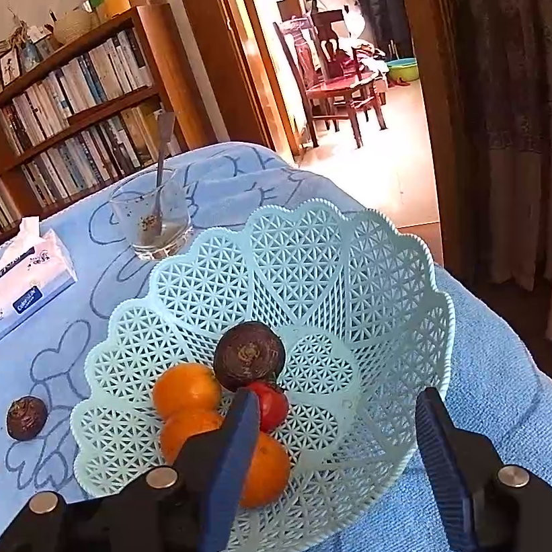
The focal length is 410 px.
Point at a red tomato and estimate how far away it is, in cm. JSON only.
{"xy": [271, 405], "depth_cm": 19.9}
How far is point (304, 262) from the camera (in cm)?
26.5
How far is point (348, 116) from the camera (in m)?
2.464
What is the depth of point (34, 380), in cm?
29.2
